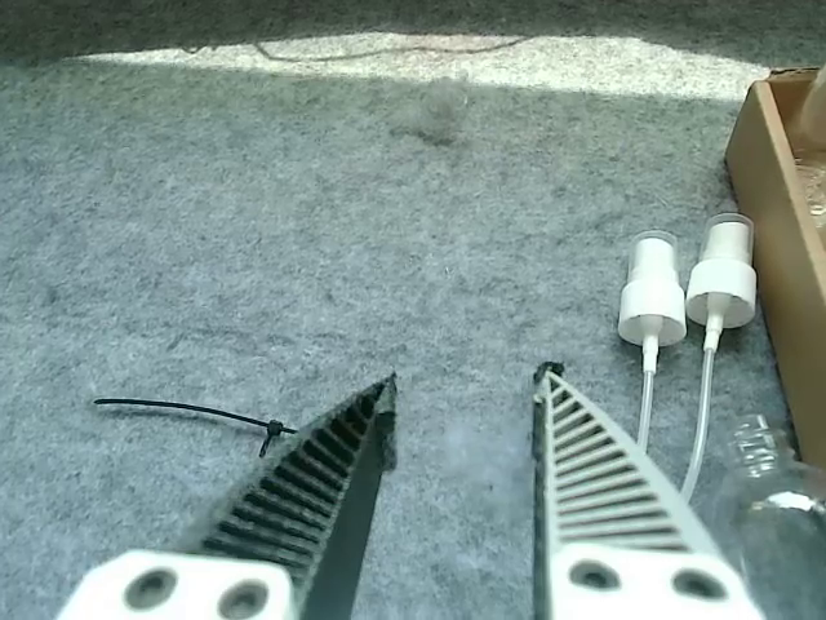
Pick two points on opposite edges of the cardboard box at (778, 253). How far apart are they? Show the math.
True size: about 12.4 cm
Edges: (769, 76), (787, 401)
Apparent size = sqrt((787 - 769)^2 + (401 - 76)^2) = 325 px
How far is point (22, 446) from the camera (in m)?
0.230
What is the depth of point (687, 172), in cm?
25.6
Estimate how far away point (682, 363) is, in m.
0.215
